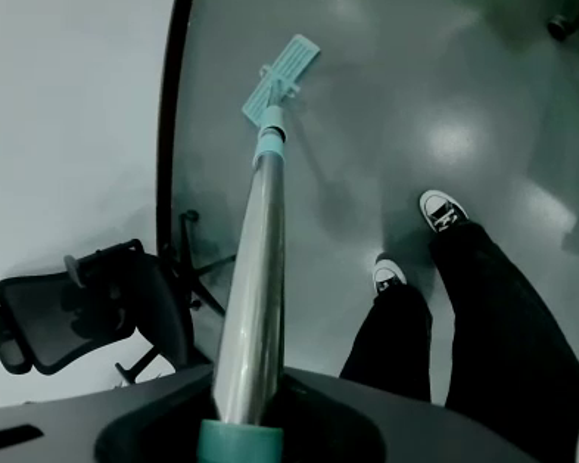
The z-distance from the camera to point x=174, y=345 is 31.3 in.
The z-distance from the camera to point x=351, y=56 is 25.0 in.
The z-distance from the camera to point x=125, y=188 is 36.3 in.
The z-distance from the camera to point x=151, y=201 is 42.6 in.
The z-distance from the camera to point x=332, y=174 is 30.4 in.
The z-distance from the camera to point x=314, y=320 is 37.5 in.
